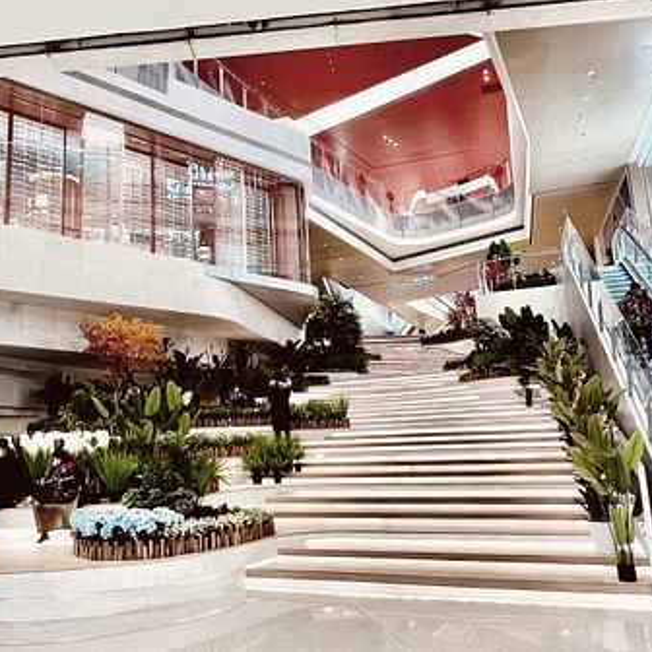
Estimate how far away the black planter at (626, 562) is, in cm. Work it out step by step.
Endpoints: (623, 548), (628, 582)
Actual span: about 27.8 cm
Apparent span = sqrt((628 - 623)^2 + (582 - 548)^2) = 34 px
Focal length: about 650 px
Distance from the camera = focal length * actual span / apparent span = 650 * 27.8 / 34 = 531.5 cm
